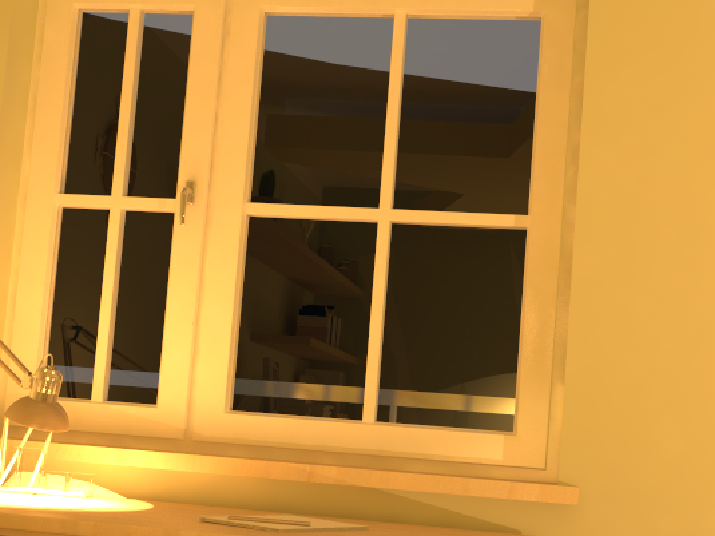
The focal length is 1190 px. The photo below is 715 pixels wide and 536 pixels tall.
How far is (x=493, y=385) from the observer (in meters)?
2.94

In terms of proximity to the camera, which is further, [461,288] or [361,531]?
[461,288]

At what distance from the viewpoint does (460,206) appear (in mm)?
3024

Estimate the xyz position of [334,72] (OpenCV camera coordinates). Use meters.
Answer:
(-0.06, -0.51, 3.14)

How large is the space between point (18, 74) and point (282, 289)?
920 millimetres

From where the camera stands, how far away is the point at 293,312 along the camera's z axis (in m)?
3.06

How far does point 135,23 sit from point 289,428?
1170mm

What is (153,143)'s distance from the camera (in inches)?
126

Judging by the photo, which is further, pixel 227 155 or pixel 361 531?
pixel 227 155

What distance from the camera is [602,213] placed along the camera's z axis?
9.20 ft

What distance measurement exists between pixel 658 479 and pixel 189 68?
1.60 metres

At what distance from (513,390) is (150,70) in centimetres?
130

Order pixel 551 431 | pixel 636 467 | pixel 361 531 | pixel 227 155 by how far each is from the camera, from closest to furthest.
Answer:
pixel 361 531, pixel 636 467, pixel 551 431, pixel 227 155

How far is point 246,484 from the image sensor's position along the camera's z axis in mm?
2854

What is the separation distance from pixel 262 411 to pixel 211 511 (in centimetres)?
42

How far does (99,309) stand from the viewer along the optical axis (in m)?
3.15

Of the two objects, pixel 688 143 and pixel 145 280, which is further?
pixel 145 280

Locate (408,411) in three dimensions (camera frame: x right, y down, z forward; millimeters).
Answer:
(128, 360, 2965)

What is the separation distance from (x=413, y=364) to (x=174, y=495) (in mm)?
676

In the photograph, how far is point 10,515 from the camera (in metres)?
2.21

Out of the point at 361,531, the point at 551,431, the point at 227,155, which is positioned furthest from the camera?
the point at 227,155

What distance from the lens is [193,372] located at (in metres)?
3.07

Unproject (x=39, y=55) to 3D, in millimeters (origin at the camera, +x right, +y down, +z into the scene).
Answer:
(-867, -577, 3284)
